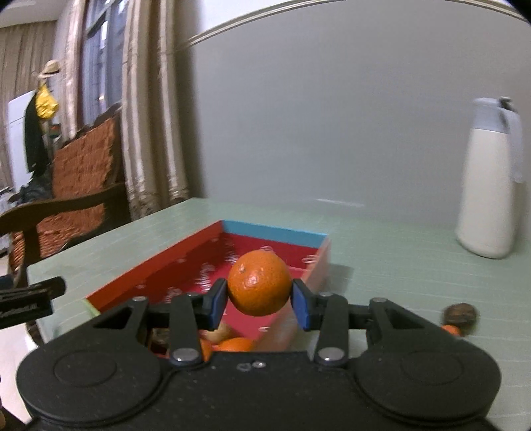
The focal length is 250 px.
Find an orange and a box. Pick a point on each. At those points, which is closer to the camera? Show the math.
Orange: at (259, 280), depth ≈ 11.6 cm
Box: at (192, 264), depth ≈ 32.7 cm
Compare the depths: 11.6 < 32.7
Closer to the camera: orange
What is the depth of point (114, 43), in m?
1.109
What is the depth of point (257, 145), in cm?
64.4
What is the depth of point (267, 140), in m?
0.620
